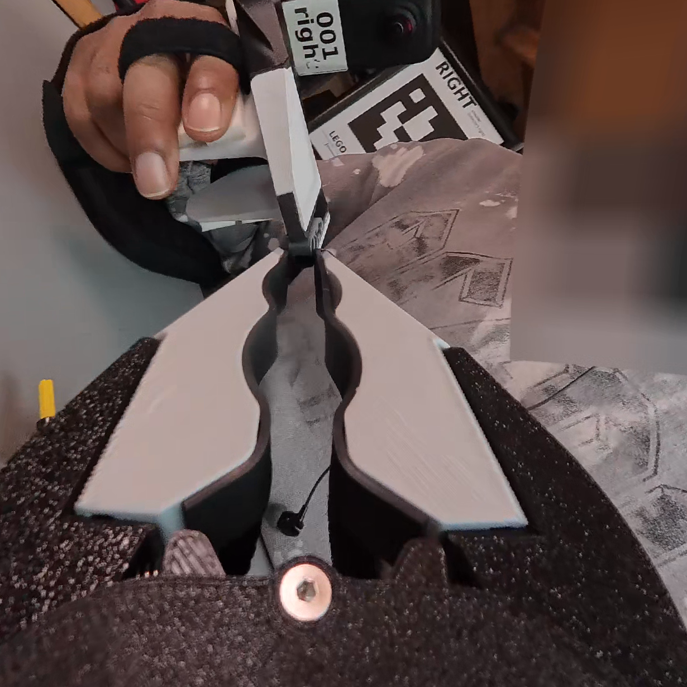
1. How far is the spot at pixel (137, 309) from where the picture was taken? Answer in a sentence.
The distance from the camera to the spot at pixel (137, 309) is 0.269 metres.
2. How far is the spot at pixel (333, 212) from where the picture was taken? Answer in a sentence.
The distance from the camera to the spot at pixel (333, 212) is 0.412 metres.
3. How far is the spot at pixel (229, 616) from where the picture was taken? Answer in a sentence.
The distance from the camera to the spot at pixel (229, 616) is 0.051 metres.
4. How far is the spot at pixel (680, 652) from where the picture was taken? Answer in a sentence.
The distance from the camera to the spot at pixel (680, 652) is 0.058 metres.
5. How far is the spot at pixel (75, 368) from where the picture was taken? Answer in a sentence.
The distance from the camera to the spot at pixel (75, 368) is 0.194 metres.
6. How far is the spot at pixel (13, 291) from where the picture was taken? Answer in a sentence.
The distance from the camera to the spot at pixel (13, 291) is 0.183 metres.
